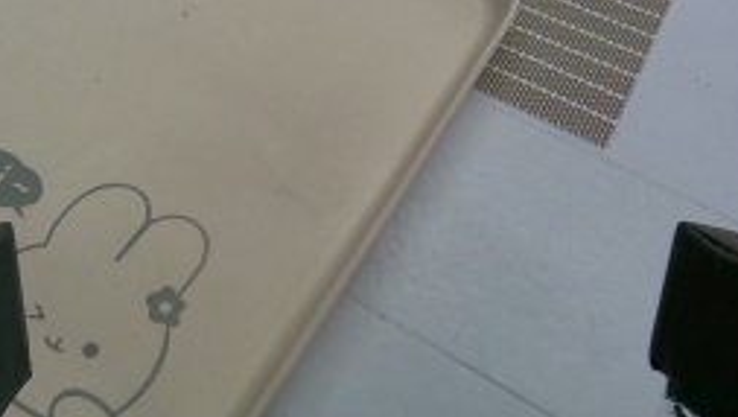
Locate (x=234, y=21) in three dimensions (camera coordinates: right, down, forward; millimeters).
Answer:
(-52, -72, 238)

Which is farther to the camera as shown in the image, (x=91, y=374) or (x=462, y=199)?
(x=462, y=199)

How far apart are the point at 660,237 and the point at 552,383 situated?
2.57 inches

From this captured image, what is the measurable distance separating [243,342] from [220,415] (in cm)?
2.1

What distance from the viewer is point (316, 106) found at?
0.222 m

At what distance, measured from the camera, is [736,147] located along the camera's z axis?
0.795ft

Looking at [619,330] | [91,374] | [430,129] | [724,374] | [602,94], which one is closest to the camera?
[724,374]

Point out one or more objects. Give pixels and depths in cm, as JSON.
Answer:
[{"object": "rabbit", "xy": [103, 307], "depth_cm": 17.5}]

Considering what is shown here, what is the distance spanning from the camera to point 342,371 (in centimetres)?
17.9

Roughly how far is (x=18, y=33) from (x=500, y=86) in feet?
0.593

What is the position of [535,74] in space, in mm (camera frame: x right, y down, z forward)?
(61, -50, 246)

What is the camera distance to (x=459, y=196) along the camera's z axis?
0.214 m

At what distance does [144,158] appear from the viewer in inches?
7.96

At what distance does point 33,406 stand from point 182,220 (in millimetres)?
68

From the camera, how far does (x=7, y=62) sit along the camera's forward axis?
0.702ft

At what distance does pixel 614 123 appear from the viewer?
0.787 feet

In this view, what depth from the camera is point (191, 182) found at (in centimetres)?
20.0

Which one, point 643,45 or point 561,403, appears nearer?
point 561,403
